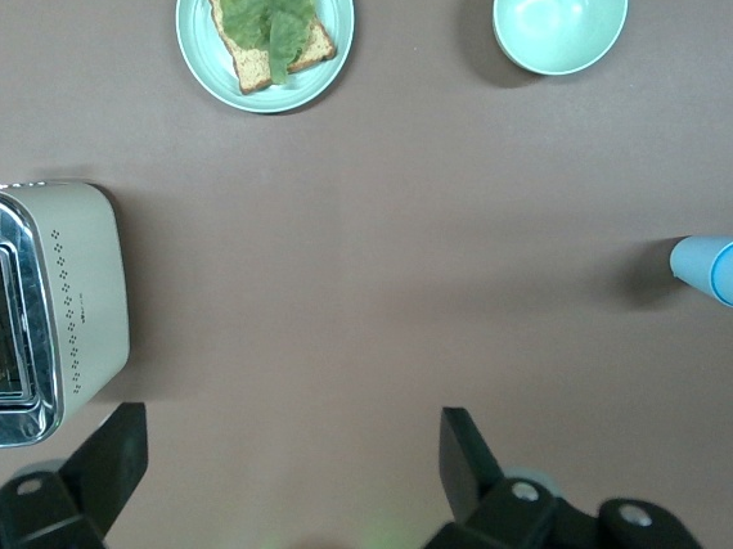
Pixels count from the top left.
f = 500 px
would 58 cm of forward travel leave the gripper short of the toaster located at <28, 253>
nope
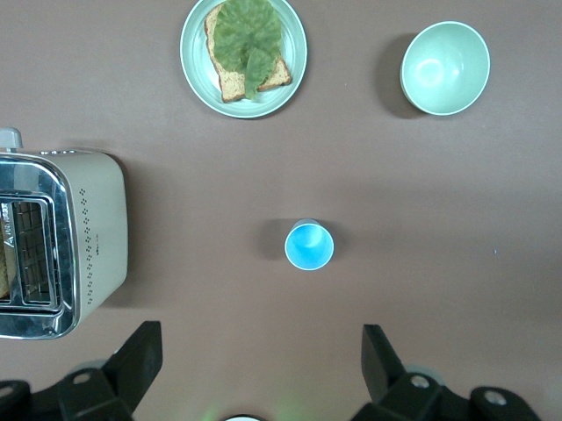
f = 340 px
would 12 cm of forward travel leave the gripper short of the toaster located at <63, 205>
yep
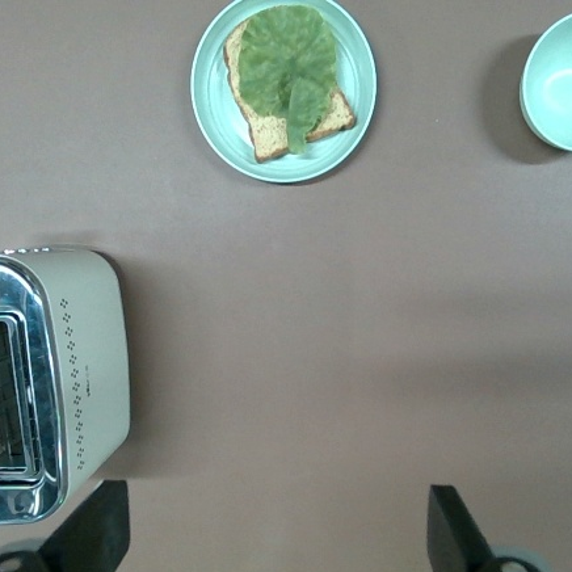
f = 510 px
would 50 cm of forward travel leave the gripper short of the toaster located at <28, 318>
nope
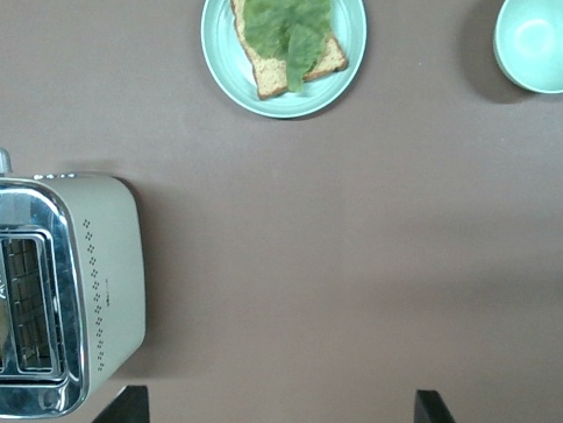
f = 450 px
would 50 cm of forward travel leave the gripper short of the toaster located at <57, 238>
nope
